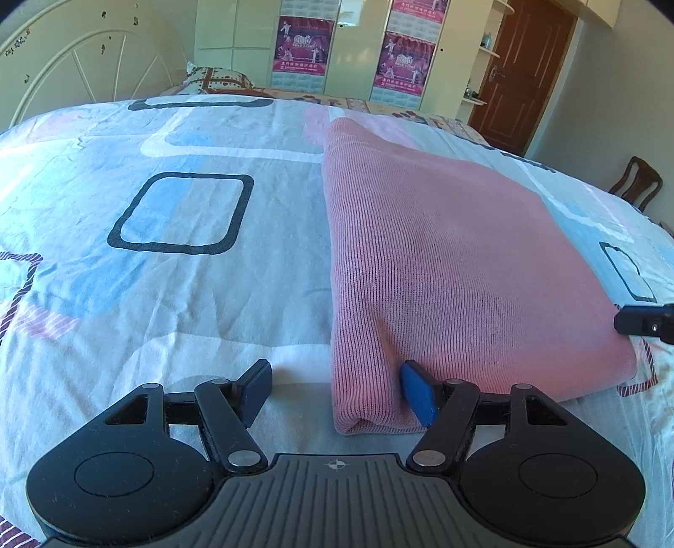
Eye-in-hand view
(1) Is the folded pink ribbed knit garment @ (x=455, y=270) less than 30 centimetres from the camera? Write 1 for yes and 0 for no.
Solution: 1
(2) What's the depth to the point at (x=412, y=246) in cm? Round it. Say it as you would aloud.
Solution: eighteen centimetres
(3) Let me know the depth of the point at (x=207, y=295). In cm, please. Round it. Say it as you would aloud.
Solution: eighteen centimetres
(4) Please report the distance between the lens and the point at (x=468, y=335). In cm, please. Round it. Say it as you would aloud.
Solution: sixteen centimetres
